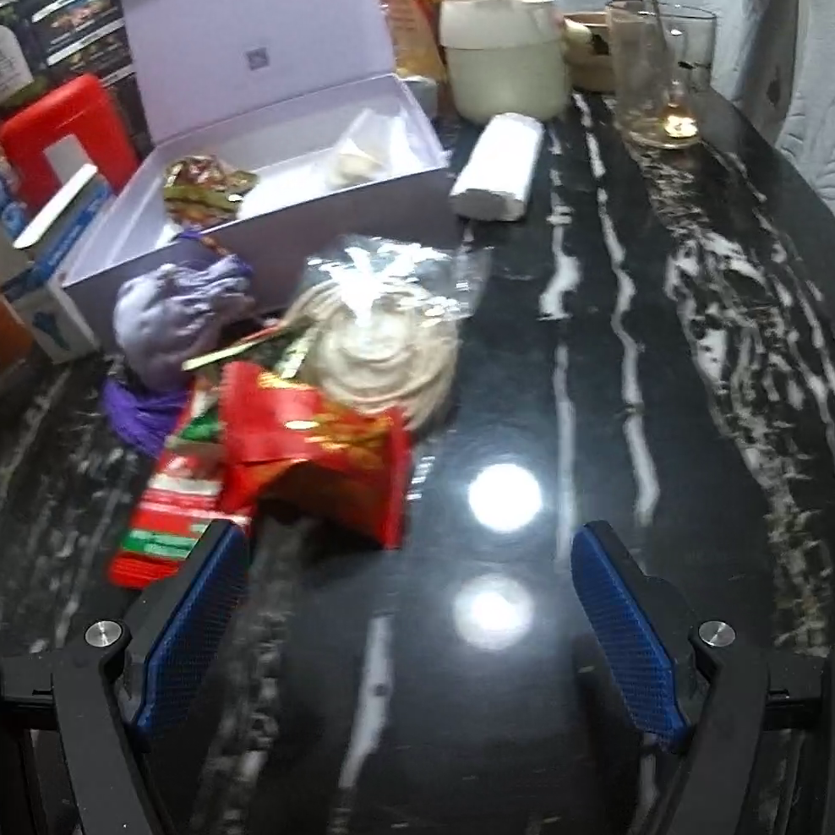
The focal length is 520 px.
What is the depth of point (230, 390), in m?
0.167
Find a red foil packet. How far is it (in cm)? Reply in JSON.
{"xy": [296, 446], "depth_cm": 15.6}
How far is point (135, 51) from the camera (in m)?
0.346
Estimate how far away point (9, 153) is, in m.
0.278
